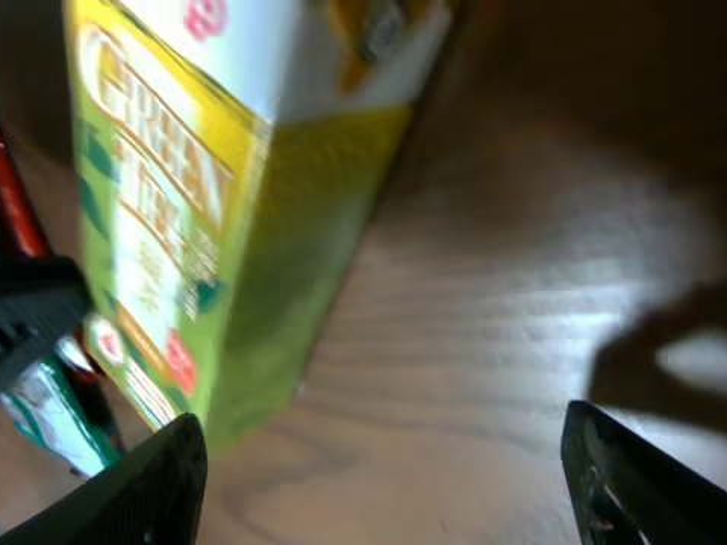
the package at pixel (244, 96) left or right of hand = left
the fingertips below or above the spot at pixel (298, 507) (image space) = above
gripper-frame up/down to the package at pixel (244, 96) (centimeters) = 6.5 up
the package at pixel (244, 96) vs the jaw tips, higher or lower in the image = higher
